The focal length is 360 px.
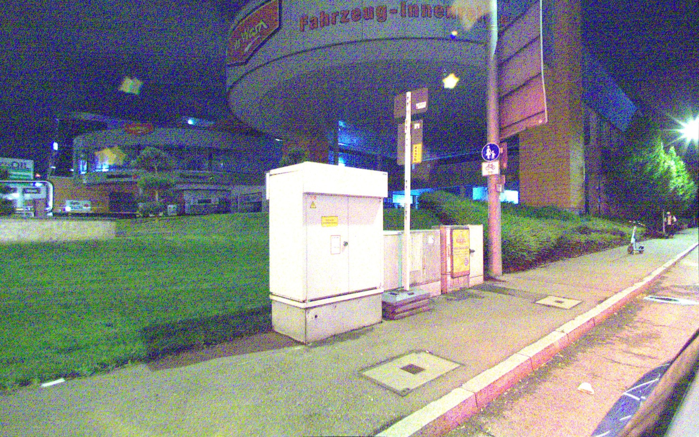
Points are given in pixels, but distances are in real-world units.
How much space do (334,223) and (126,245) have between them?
445 cm

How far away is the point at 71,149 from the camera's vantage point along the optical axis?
5354 cm

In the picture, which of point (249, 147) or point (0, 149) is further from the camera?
point (0, 149)

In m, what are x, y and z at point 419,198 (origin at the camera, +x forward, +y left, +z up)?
(18.21, -3.77, 0.78)

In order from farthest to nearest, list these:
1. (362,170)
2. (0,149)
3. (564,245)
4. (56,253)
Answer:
(0,149)
(564,245)
(56,253)
(362,170)

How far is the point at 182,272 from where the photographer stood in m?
5.73

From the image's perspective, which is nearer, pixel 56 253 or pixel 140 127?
pixel 56 253

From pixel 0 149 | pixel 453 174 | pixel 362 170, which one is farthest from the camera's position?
pixel 0 149

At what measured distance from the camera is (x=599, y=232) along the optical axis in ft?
60.6

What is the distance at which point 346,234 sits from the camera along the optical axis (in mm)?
4282

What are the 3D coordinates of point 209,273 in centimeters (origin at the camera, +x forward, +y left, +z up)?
(591, 222, -93)

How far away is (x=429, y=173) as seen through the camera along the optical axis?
160 ft

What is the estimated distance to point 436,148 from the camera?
52454 mm

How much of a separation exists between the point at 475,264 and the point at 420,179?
43.7 meters

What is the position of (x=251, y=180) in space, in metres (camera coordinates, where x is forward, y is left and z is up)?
(52.24, 13.44, 4.75)

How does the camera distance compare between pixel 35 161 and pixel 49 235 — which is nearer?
pixel 49 235

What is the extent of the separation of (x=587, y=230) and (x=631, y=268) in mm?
10700

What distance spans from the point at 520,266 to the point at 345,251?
6797mm

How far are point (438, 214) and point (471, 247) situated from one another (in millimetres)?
8064

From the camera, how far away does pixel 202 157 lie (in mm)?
58652

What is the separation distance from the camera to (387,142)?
48964mm

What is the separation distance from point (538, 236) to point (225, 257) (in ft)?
28.1

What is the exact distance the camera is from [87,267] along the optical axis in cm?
526
